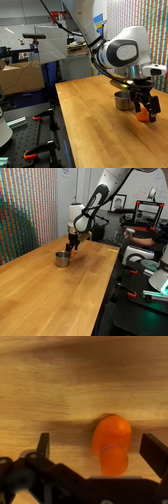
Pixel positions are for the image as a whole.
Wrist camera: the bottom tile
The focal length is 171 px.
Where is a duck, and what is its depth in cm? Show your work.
Position in the image: (111, 440)
Edges: (91, 442), (129, 448)
Span in pixels = sqrt((129 - 91)^2 + (448 - 442)^2) = 38 px
Real span: about 3.5 cm
Depth = focal length * real span / span in pixels = 171 * 3.5 / 38 = 15.8 cm
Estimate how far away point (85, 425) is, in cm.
18.3
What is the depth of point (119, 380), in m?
0.160
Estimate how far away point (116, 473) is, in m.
0.142
